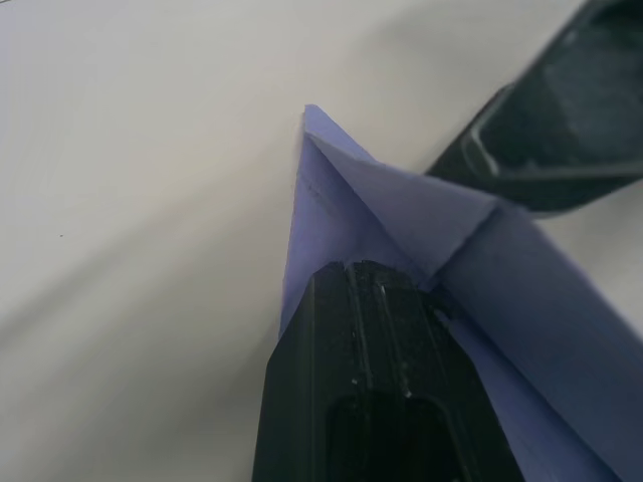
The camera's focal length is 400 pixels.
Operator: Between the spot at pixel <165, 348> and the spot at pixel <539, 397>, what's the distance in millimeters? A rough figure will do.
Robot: 86 mm
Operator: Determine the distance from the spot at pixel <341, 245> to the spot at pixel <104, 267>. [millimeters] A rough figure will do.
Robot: 63 mm
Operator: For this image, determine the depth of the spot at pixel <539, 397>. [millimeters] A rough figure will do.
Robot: 86 mm
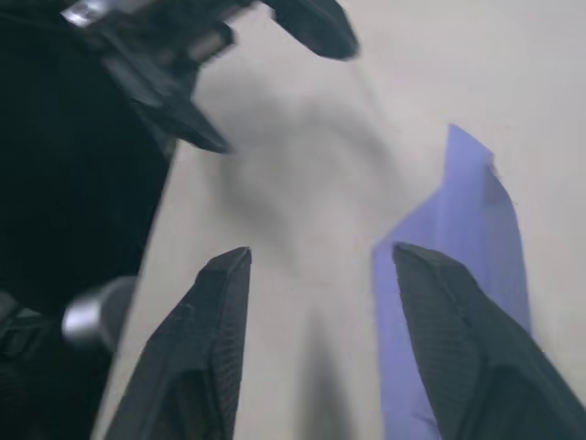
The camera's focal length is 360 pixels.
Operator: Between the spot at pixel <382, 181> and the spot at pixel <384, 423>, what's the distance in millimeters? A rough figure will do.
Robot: 109 mm
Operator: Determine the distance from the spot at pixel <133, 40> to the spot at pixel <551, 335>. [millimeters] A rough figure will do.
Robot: 195 mm
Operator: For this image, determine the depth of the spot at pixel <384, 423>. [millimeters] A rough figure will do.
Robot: 118 mm
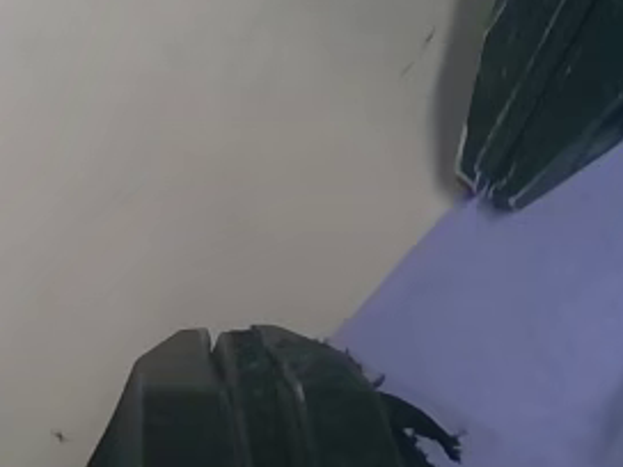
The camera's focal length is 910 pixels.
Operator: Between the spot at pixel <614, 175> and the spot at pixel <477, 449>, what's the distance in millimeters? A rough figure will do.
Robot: 40 mm
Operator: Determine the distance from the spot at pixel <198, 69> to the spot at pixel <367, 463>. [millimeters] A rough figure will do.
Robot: 74 mm
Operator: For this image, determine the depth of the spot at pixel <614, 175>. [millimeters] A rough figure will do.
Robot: 115 mm
